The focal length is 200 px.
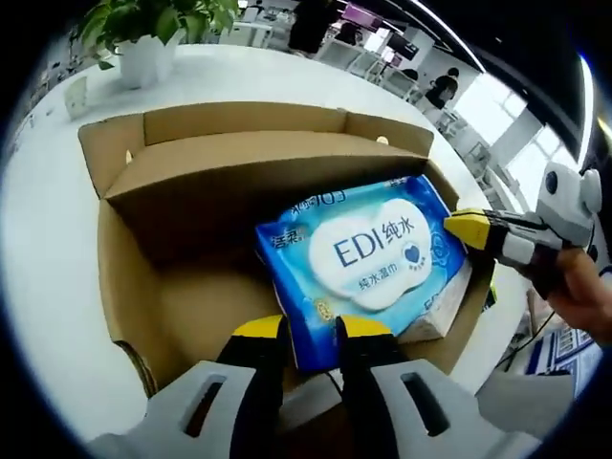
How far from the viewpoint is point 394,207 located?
0.516 ft

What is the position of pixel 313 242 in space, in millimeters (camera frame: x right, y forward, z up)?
(0, 128, -9)

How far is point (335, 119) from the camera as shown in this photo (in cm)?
28.4

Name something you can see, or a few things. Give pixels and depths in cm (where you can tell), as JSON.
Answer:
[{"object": "open cardboard shoe box", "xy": [239, 124], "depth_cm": 21.4}, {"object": "potted plant", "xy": [143, 48]}]

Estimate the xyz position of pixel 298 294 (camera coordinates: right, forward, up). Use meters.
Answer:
(-0.008, 0.113, -0.038)

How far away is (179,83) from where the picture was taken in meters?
0.270

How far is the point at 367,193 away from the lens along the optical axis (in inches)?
6.01

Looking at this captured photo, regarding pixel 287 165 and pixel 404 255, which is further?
pixel 404 255

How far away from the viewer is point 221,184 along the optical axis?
3.87 inches

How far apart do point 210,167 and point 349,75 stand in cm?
94.8

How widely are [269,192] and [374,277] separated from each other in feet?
0.289

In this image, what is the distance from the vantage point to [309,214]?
134 millimetres

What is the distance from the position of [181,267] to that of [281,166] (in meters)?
0.108

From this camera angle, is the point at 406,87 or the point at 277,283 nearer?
the point at 277,283

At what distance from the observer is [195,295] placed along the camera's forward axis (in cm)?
12.6

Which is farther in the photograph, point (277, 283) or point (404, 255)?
point (404, 255)

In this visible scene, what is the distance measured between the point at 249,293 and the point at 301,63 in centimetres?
80.6

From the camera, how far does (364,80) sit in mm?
776
